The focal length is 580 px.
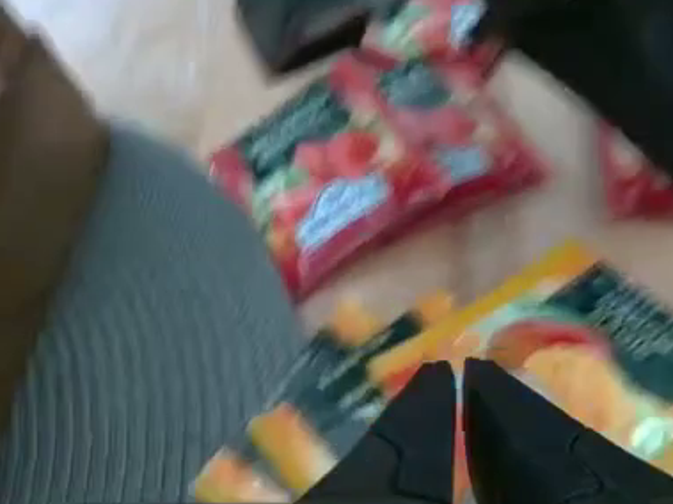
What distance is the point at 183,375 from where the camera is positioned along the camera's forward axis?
0.171 meters

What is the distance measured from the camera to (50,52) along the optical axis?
206mm

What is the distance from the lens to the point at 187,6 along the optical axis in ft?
0.974

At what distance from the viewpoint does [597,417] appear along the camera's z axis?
0.430 ft

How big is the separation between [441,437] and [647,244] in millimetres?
123

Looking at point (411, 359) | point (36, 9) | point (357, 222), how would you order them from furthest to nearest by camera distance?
point (36, 9) → point (357, 222) → point (411, 359)

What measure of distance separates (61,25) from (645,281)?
0.300 meters

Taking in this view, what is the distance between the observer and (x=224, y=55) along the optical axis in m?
0.264

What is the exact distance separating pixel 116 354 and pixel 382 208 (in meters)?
0.093

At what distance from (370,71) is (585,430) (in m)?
0.180

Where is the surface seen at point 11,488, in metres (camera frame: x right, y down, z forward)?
(-0.087, 0.064, 0.162)

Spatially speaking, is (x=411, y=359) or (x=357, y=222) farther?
(x=357, y=222)

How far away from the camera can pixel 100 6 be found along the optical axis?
1.028ft

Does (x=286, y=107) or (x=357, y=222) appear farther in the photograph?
(x=286, y=107)

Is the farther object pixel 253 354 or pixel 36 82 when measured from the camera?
pixel 36 82

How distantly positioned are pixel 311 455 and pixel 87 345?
0.273 feet

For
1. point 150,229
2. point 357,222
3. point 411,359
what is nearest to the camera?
point 411,359

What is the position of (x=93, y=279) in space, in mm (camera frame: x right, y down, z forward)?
(-80, 9, 200)

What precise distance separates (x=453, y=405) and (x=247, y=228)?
0.130 m

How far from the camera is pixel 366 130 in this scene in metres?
0.207

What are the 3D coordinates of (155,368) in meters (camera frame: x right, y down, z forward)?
(-0.053, 0.034, 0.174)

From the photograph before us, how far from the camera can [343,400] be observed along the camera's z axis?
15.3 centimetres

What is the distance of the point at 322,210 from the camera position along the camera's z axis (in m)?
0.192
